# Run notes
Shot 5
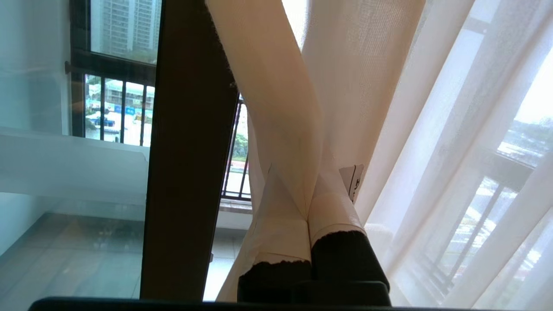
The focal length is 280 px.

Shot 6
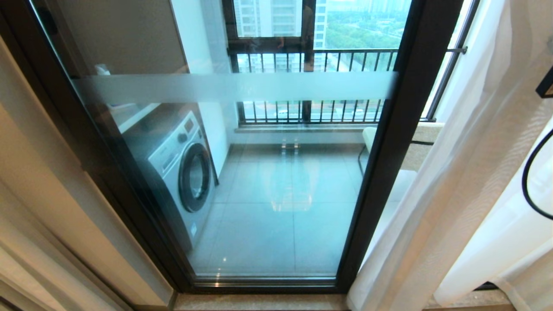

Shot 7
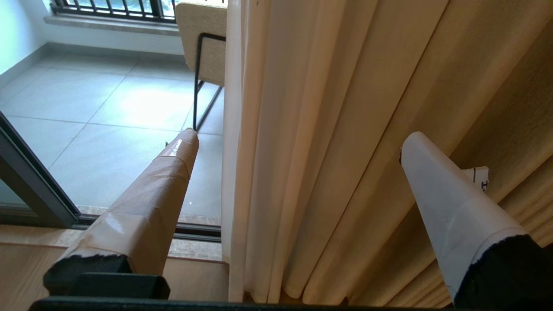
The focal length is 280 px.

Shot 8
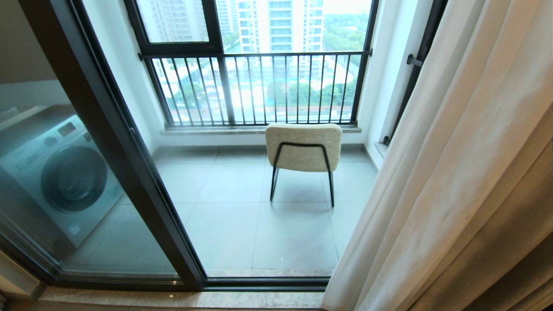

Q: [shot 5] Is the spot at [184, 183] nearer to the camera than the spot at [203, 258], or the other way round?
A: The spot at [184, 183]
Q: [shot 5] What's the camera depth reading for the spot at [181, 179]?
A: 374 millimeters
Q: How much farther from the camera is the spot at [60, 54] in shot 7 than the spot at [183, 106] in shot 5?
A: 1783 millimeters
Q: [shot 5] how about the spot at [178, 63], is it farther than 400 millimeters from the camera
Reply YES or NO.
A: NO
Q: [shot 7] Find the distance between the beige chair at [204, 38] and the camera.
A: 1260 millimeters
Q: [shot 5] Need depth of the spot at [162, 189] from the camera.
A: 379 millimeters
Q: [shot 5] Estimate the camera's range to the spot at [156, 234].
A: 403 millimeters
